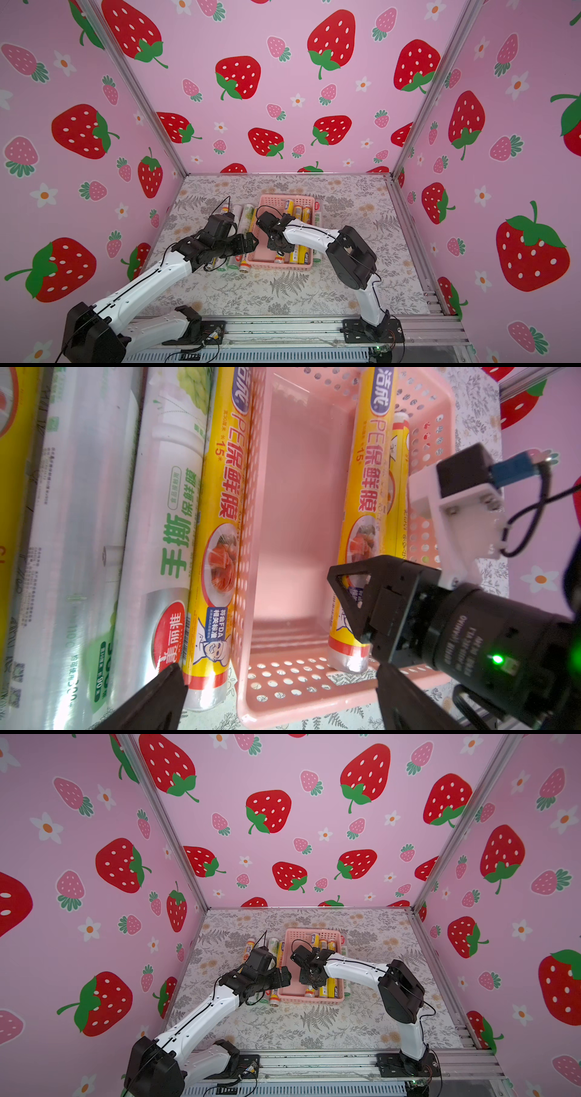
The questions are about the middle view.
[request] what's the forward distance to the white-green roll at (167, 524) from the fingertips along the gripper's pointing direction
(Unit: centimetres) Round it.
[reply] Roughly 8 centimetres.
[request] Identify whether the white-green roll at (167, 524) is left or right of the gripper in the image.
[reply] Left.
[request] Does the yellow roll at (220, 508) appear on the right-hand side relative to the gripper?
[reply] No.
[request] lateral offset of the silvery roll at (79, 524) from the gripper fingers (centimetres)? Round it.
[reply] 13 centimetres to the left.
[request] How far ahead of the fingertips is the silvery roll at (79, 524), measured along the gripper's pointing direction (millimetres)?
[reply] Roughly 64 millimetres.
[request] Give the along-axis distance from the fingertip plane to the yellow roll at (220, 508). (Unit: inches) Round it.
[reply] Roughly 4 inches.
